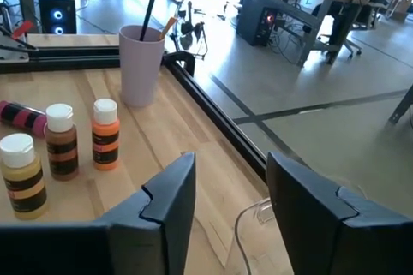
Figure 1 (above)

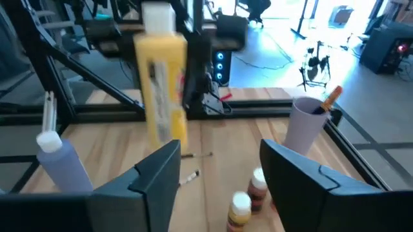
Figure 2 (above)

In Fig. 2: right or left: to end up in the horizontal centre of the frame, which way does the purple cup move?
left
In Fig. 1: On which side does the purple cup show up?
left
